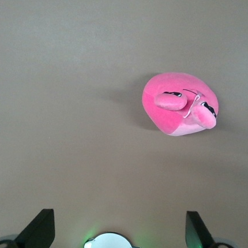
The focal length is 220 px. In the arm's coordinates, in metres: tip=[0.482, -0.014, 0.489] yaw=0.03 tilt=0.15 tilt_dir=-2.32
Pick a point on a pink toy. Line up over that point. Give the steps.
Pink toy: at (179, 112)
Going straight down, the gripper lands at: (148, 129)
Error right in the picture: about 0.071 m
Error up in the picture: about 0.059 m
Picture right, in the arm's axes = (cos(yaw), sin(yaw)) = (cos(0.03), sin(0.03)) = (1.000, 0.030)
Picture up, in the arm's axes = (-sin(yaw), cos(yaw)) = (-0.030, 1.000)
Move = error right * picture right + error up * picture up = 0.071 * (1.000, 0.030) + 0.059 * (-0.030, 1.000) = (0.069, 0.061) m
Target = tip + move = (0.482, -0.014) + (0.069, 0.061) = (0.551, 0.047) m
Length of the move = sqrt(0.069^2 + 0.061^2) = 0.092 m
Lined up before the move (within 0.02 m)? 0.092 >= 0.02, so no
